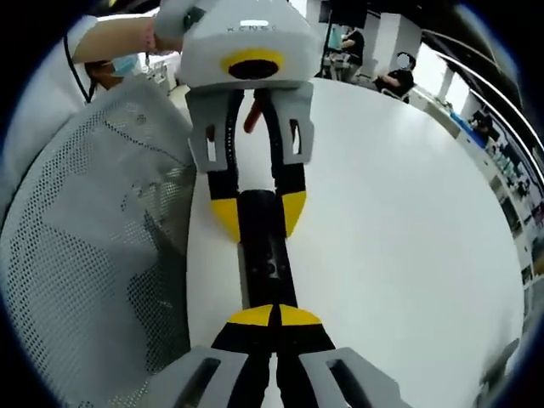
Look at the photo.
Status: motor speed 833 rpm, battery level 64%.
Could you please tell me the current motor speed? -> The motor speed is 833 rpm.
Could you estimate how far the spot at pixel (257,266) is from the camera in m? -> 0.141 meters
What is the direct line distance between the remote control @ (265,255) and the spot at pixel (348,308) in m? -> 0.090 meters
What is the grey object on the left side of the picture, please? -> A mesh basket
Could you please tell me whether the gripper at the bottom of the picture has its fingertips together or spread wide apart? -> Together
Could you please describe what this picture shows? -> Two grippers with black and yellow fingers hold a dark, elongated object over a white table, beside a grey mesh basket, with people in the background of a bright room.
